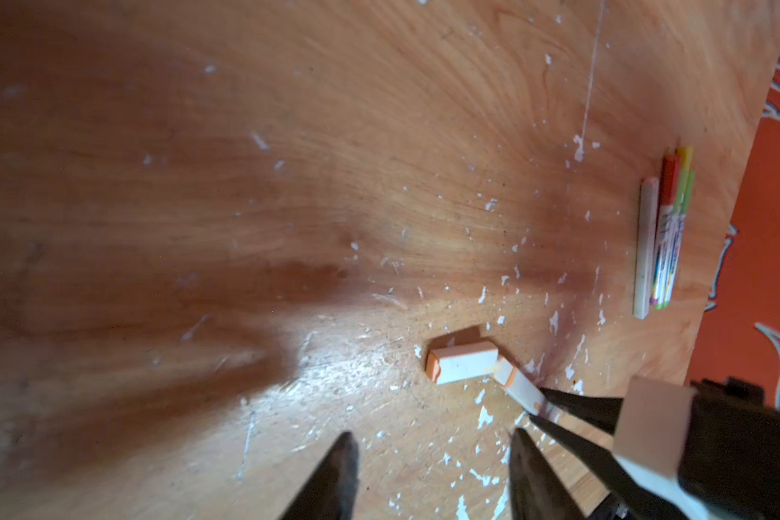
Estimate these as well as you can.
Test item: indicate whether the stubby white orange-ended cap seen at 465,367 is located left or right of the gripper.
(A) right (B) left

(A)

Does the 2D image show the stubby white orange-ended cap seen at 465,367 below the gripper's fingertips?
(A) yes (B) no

(B)

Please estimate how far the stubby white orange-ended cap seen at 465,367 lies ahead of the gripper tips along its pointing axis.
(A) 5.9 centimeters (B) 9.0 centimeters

(A)

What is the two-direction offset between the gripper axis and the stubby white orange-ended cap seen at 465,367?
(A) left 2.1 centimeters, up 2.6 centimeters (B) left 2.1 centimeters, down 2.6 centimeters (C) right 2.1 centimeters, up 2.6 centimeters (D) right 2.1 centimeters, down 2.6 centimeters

(D)

